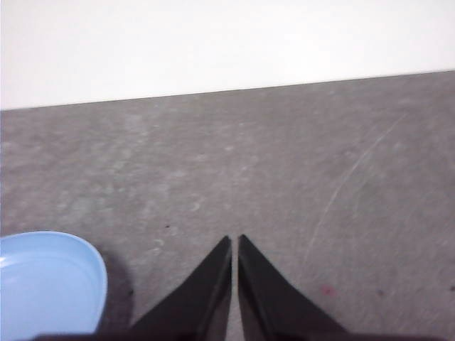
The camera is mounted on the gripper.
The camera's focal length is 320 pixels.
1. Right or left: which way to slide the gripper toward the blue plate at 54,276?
left
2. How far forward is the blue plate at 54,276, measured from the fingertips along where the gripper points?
approx. 13.1 cm
